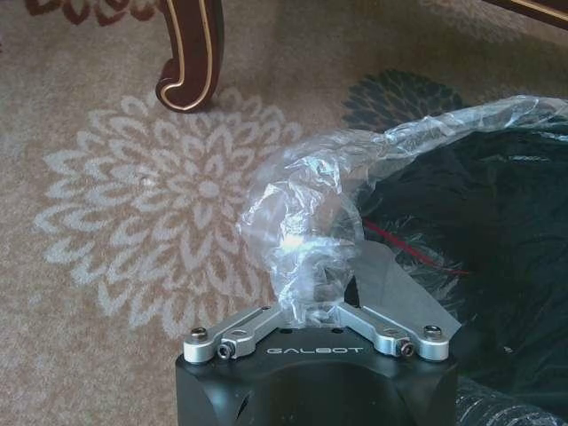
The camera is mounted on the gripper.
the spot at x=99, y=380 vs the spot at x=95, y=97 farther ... spot at x=95, y=97
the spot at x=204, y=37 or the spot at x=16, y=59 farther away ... spot at x=16, y=59
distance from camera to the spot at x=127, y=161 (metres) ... 0.53
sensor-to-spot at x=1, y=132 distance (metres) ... 0.50
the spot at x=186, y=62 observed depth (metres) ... 0.51
